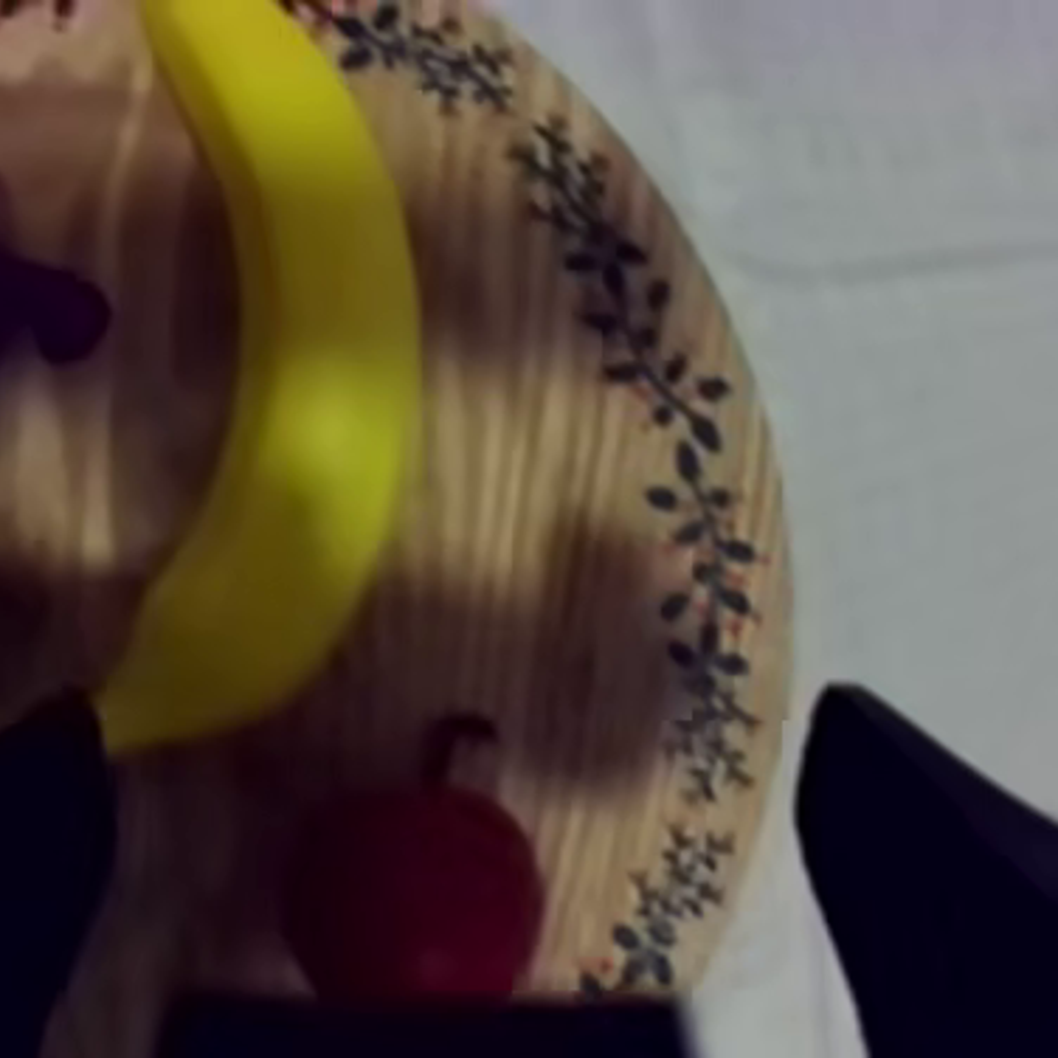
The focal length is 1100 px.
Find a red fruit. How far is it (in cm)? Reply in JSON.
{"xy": [417, 890], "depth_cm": 17.2}
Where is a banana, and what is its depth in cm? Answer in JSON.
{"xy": [254, 600], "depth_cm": 17.4}
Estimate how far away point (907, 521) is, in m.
0.260
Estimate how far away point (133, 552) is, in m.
0.196
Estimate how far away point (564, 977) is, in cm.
21.7
